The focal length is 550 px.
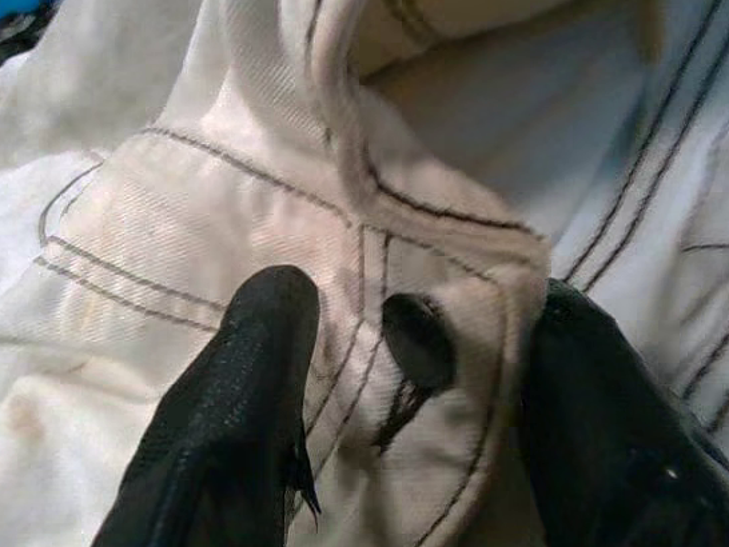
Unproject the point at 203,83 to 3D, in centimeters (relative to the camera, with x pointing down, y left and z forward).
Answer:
(-4.6, 3.9, 13.0)

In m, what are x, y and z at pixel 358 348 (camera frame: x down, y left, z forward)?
(0.014, 0.001, 0.101)

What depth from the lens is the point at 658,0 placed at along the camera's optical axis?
3.87 inches

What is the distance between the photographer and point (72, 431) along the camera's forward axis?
0.117m

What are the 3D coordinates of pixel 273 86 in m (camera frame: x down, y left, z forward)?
(-0.032, 0.016, 0.092)

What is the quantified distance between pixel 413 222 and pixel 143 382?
0.238 feet

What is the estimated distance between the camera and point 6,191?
0.188 metres

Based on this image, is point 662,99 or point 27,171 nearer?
point 662,99

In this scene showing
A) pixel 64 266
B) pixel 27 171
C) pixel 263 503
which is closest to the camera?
pixel 263 503

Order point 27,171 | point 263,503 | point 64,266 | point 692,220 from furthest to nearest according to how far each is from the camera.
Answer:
1. point 27,171
2. point 64,266
3. point 692,220
4. point 263,503

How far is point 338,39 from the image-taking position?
6.5 cm

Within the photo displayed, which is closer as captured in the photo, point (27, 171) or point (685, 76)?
point (685, 76)

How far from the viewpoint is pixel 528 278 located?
7.8 centimetres

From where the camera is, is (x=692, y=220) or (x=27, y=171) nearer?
(x=692, y=220)

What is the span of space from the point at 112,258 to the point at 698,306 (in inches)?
4.56

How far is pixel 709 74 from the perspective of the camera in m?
0.095

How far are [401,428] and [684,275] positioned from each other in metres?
0.053

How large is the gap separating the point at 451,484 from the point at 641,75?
0.081m

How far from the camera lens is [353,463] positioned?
0.315 ft

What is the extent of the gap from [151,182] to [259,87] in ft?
0.142

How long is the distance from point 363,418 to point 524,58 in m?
0.075

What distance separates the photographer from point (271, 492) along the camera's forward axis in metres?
0.063

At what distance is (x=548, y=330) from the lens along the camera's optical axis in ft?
0.241
